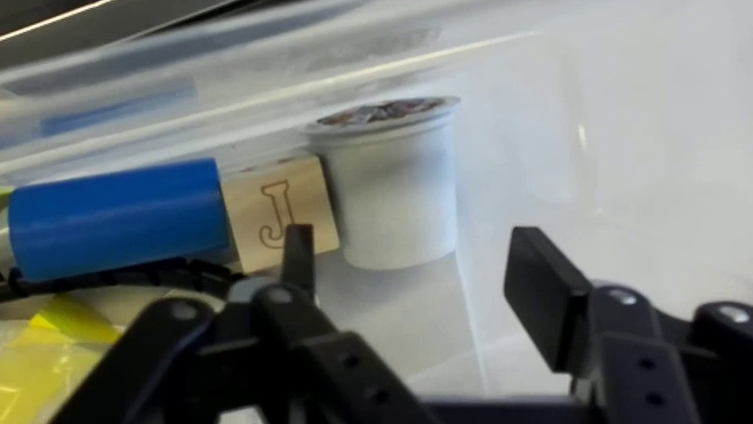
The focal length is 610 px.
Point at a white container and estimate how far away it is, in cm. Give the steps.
Position in the image: (394, 189)
Opposite edges: (379, 102), (403, 267)
Apparent span = sqrt((403 - 379)^2 + (267 - 102)^2) = 167 px
Actual span: about 5.7 cm
Distance from the camera = focal length * actual span / apparent span = 610 * 5.7 / 167 = 20.8 cm
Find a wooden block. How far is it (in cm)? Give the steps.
Position in the image: (253, 189)
Opposite edges: (230, 225), (329, 200)
Apparent span = sqrt((329 - 230)^2 + (225 - 200)^2) = 102 px
Actual span: about 3.2 cm
Distance from the camera = focal length * actual span / apparent span = 610 * 3.2 / 102 = 19.1 cm
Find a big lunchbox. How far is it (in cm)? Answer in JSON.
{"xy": [686, 88], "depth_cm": 24.0}
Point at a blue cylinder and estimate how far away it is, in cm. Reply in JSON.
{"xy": [122, 219], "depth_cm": 18.6}
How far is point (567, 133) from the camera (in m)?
0.234
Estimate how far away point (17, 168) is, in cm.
19.5
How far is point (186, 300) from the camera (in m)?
0.118
